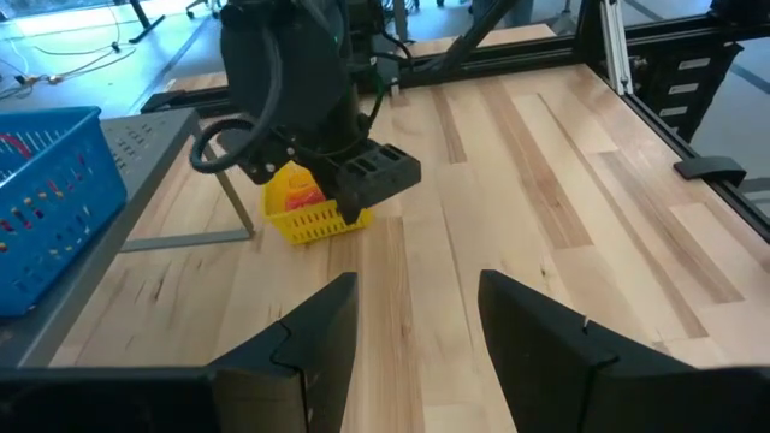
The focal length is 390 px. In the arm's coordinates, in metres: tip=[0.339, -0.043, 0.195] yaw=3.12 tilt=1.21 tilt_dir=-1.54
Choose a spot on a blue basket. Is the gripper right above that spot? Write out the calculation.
Blue basket: pixel (63, 190)
Where the gripper would land: below the picture
Gap right in the picture ≈ -0.184 m
Gap up in the picture ≈ 0.092 m
Picture right, in the arm's axes = (cos(yaw), sin(yaw)) = (cos(3.12), sin(3.12)) = (-1.000, 0.022)
Picture up, in the arm's axes = (-sin(yaw), cos(yaw)) = (-0.022, -1.000)
Move = gap right × picture right + gap up × picture up = -0.184 × (-1.000, 0.022) + 0.092 × (-0.022, -1.000) = (0.182, -0.096) m
Goal = tip + move = (0.339, -0.043) + (0.182, -0.096) = (0.521, -0.139) m
Distance to move = √(0.182² + (-0.096)²) = 0.206 m
Lined up (within 0.02 m)? 0.206 ≥ 0.02, so no
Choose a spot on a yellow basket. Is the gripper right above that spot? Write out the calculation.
Yellow basket: pixel (306, 224)
Where the gripper would land: below the picture
Gap right in the picture ≈ -0.117 m
Gap up in the picture ≈ 0.223 m
Picture right, in the arm's axes = (cos(yaw), sin(yaw)) = (cos(3.12), sin(3.12)) = (-1.000, 0.022)
Picture up, in the arm's axes = (-sin(yaw), cos(yaw)) = (-0.022, -1.000)
Move = gap right × picture right + gap up × picture up = -0.117 × (-1.000, 0.022) + 0.223 × (-0.022, -1.000) = (0.112, -0.226) m
Goal = tip + move = (0.339, -0.043) + (0.112, -0.226) = (0.451, -0.269) m
Distance to move = √(0.112² + (-0.226)²) = 0.252 m
Lined up (within 0.02 m)? 0.252 ≥ 0.02, so no
